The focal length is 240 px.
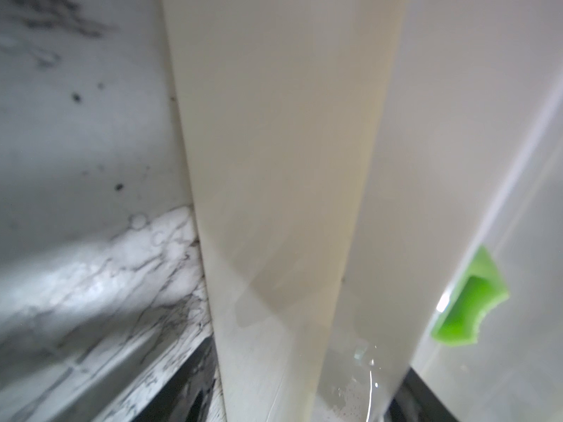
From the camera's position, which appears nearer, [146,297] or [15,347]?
[15,347]

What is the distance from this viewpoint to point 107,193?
53 millimetres

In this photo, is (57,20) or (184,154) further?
(184,154)

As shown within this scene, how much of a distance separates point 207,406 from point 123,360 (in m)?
0.03

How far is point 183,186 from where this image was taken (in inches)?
2.75

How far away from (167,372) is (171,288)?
34 mm

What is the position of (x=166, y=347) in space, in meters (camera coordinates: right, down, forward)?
(-0.040, 0.045, 0.083)

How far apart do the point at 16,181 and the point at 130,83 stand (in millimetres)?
26

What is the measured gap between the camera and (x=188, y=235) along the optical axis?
0.252 feet

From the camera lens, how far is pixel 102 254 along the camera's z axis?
56 millimetres

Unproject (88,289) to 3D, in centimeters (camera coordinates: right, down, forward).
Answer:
(-4.5, 1.7, 5.6)

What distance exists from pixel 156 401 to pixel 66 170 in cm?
5.6

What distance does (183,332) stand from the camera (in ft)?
0.29

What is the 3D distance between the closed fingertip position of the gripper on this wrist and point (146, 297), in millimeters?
57

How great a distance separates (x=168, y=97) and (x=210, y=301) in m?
0.07

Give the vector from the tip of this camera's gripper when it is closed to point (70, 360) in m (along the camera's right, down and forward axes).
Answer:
(-0.053, -0.019, -0.037)

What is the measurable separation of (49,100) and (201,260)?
0.185ft

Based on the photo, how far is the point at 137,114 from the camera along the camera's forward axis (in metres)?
0.06

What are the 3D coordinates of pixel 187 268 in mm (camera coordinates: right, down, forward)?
(-32, 18, 81)

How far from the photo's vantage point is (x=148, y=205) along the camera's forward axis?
2.45 inches

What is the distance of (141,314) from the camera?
0.07m

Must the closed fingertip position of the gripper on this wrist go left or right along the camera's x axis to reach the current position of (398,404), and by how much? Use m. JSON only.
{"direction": "right", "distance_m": 0.029}

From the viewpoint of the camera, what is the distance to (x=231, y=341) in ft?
0.31
